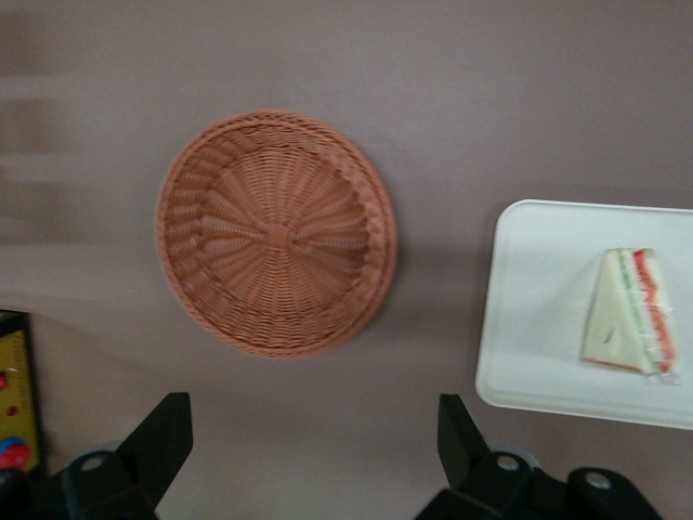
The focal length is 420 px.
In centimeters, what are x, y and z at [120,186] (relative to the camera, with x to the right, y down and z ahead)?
(-30.8, -10.6, 56.3)

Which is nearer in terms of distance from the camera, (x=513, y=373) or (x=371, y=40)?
(x=371, y=40)

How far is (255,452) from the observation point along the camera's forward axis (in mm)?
623

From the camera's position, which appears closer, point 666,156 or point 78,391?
point 666,156

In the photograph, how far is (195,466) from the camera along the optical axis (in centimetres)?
64.5

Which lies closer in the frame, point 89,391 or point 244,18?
point 244,18

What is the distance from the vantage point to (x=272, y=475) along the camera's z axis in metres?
0.627

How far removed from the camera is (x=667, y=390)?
51.0 centimetres

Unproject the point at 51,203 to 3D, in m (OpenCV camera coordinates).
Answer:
(-0.417, -0.088, 0.584)

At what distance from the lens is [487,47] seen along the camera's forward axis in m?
0.461

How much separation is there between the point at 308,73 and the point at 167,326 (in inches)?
15.49

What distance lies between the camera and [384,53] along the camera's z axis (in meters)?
0.478

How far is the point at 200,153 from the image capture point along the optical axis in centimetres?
48.9

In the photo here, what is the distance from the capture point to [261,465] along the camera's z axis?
62.6cm

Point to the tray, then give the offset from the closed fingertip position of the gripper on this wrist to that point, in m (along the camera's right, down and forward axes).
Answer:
[532, 325], offset (0.238, 0.022, 0.354)

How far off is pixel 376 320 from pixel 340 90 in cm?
28.6

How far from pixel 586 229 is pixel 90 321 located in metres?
0.682

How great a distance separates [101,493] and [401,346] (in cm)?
47.8
